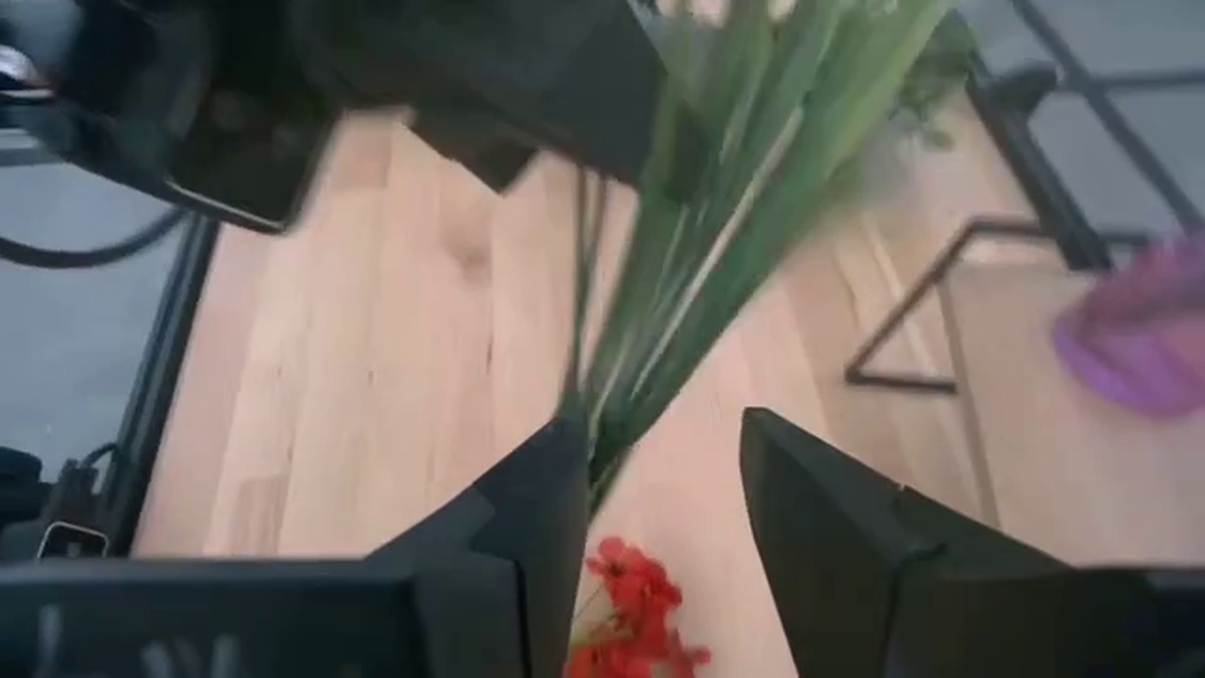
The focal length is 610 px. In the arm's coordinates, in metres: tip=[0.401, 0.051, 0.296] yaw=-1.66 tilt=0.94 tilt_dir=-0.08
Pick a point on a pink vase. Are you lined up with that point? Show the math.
Pink vase: at (1132, 330)
Spot straight below the gripper: (623, 638)
Error right in the image ≈ 0.228 m
Error up in the image ≈ 0.108 m
Image right, in the arm's axes = (cos(yaw), sin(yaw)) = (cos(-1.66), sin(-1.66)) = (-0.089, -0.996)
Image up, in the arm's axes = (-sin(yaw), cos(yaw)) = (0.996, -0.089)
Move = error right × image right + error up × image up = 0.228 × (-0.089, -0.996) + 0.108 × (0.996, -0.089) = (0.087, -0.237) m
New position = tip + move = (0.401, 0.051) + (0.087, -0.237) = (0.488, -0.186) m
Distance to move = √(0.087² + (-0.237)²) = 0.252 m
Lined up (within 0.02 m)? 0.252 ≥ 0.02, so no
